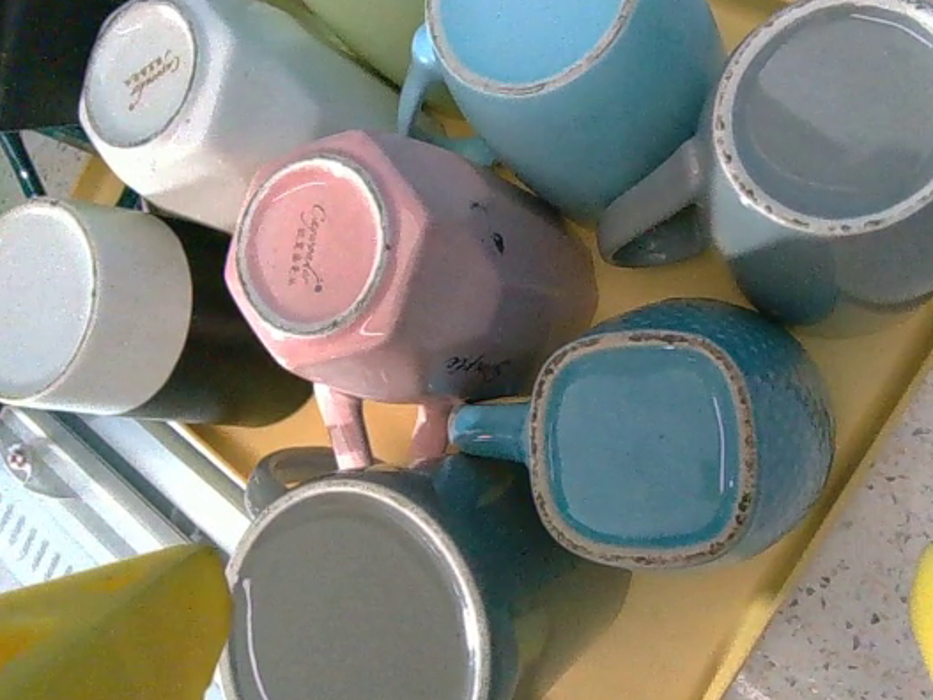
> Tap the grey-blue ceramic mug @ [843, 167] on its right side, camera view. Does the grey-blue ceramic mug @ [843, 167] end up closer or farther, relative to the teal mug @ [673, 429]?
closer
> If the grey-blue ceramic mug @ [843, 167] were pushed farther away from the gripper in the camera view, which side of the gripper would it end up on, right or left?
right
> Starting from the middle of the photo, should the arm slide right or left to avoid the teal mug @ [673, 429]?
left
